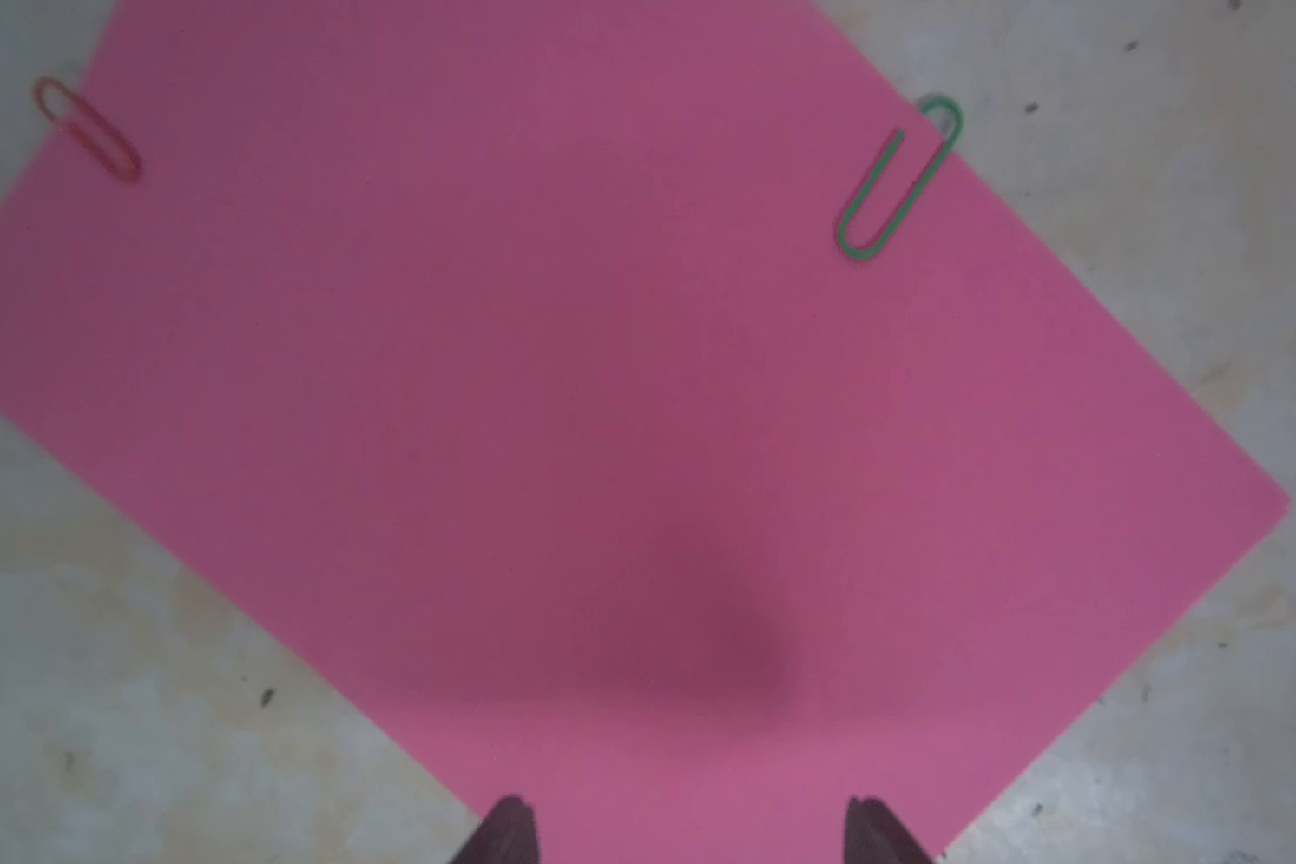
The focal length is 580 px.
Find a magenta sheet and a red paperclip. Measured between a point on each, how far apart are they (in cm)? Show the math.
Magenta sheet: pixel (542, 344), depth ~ 10.4 cm
Red paperclip: pixel (86, 129), depth ~ 10.4 cm
Difference in the image plane ~ 8.9 cm
Depth difference = 10.4 - 10.4 = 0.0 cm
Straight-line distance = sqrt(difference in the image plane**2 + depth difference**2) = sqrt(8.9**2 + 0.0**2) = 8.9 cm
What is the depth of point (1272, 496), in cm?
10.0
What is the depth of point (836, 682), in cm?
10.9
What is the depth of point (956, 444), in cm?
10.2
